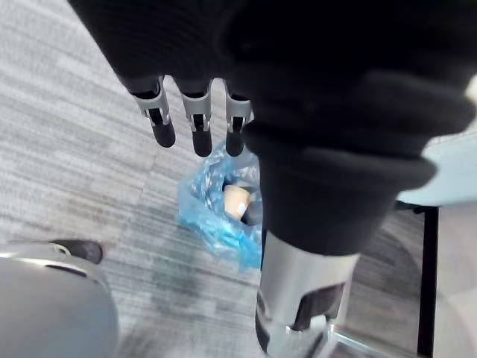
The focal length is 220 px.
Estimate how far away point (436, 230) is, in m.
0.932
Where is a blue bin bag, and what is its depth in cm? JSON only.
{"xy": [232, 240], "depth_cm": 35.6}
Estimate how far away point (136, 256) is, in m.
0.529
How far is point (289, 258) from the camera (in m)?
0.079
